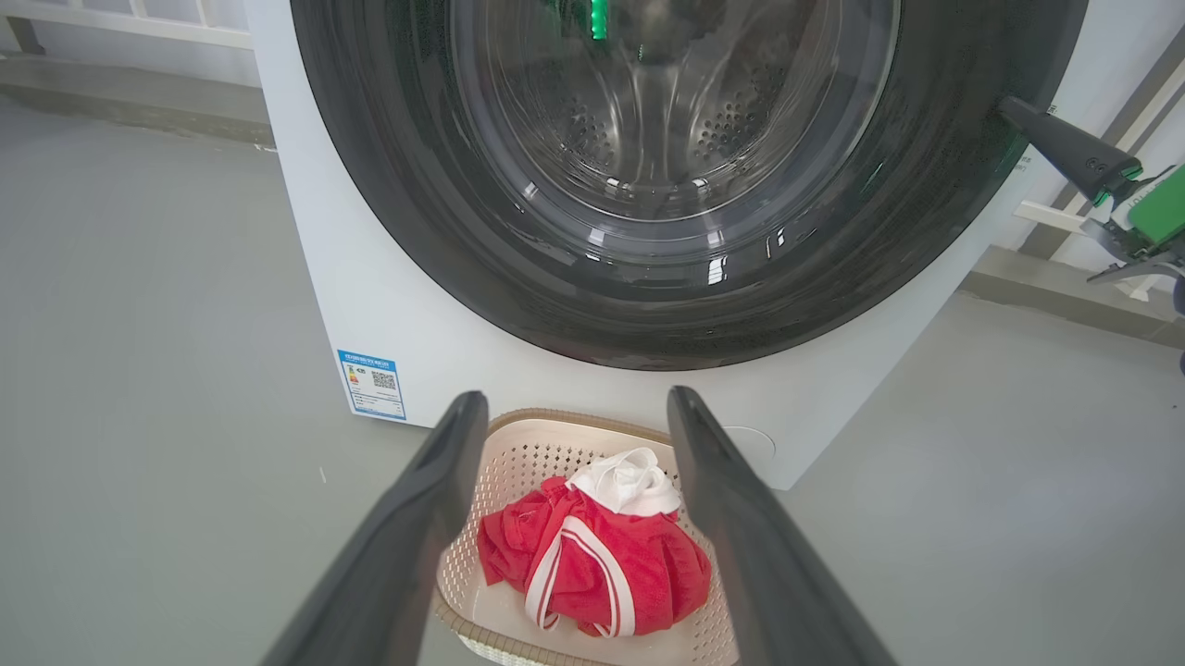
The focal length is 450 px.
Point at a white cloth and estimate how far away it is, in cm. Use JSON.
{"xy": [623, 479], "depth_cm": 39.8}
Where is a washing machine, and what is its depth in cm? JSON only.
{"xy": [640, 195], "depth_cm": 40.2}
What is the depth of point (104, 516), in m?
0.46
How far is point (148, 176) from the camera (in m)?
0.95
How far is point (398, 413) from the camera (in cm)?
58.2
